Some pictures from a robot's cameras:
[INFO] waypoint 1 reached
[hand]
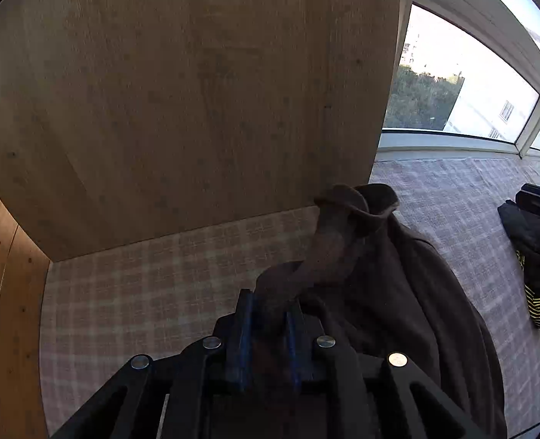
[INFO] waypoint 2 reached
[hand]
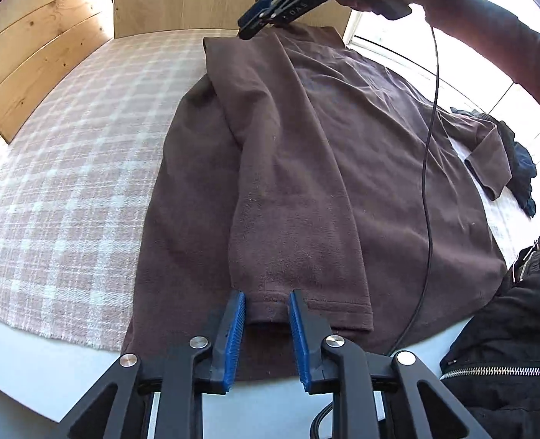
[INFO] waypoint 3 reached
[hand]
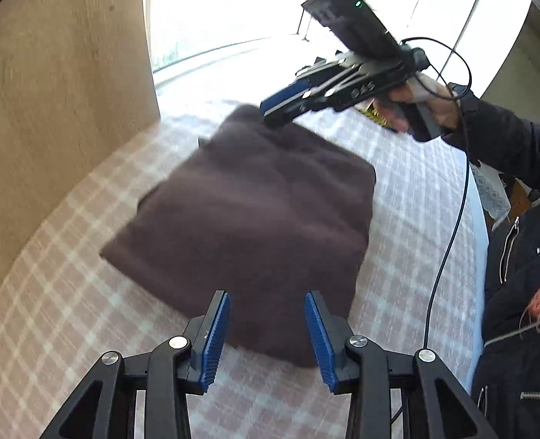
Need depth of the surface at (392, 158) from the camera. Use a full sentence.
The image puts the surface at (392, 158) at a depth of 39.0cm.
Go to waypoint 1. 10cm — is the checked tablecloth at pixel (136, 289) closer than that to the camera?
nope
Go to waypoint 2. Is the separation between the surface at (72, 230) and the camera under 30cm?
yep
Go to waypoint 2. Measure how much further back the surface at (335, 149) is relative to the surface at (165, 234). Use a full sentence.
From the viewpoint, the surface at (335, 149) is farther than the surface at (165, 234) by approximately 8.6cm.
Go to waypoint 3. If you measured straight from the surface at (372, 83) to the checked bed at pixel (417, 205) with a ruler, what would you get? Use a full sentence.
distance from the surface at (372, 83) to the checked bed at pixel (417, 205) is roughly 24.1cm
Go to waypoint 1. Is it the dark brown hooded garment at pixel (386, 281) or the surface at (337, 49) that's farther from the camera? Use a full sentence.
Measured from the camera, the farther of the dark brown hooded garment at pixel (386, 281) and the surface at (337, 49) is the dark brown hooded garment at pixel (386, 281).
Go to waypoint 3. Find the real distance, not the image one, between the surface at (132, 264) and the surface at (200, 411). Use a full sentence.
The distance of the surface at (132, 264) from the surface at (200, 411) is about 13.8cm.
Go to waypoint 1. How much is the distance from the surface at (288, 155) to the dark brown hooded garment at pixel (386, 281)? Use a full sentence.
The dark brown hooded garment at pixel (386, 281) lies at a distance from the surface at (288, 155) of about 16.6cm.
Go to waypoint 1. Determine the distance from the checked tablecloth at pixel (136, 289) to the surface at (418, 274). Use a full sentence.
Going straight from the checked tablecloth at pixel (136, 289) to the surface at (418, 274) covers 36.0cm.
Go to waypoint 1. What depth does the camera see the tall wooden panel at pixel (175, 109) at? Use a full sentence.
The tall wooden panel at pixel (175, 109) is at a depth of 16.4cm.
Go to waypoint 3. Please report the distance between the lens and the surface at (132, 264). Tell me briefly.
The surface at (132, 264) sits 16.7cm from the camera.
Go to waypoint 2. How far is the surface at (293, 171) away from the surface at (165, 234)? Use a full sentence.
Between the surface at (293, 171) and the surface at (165, 234), the distance is 10.1cm.
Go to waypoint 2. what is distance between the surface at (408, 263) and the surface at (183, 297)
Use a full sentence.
The Euclidean distance from the surface at (408, 263) to the surface at (183, 297) measures 18.4cm.
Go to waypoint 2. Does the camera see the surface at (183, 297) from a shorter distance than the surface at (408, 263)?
yep
